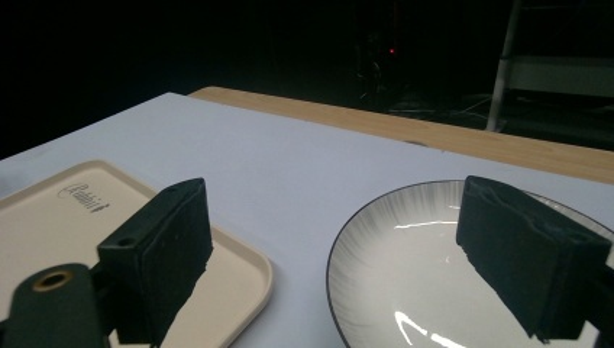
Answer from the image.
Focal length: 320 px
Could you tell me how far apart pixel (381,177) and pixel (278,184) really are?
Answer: about 11 cm
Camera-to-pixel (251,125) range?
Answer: about 48 cm
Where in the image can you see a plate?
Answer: (404,267)
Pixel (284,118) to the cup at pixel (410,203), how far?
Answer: not in this picture
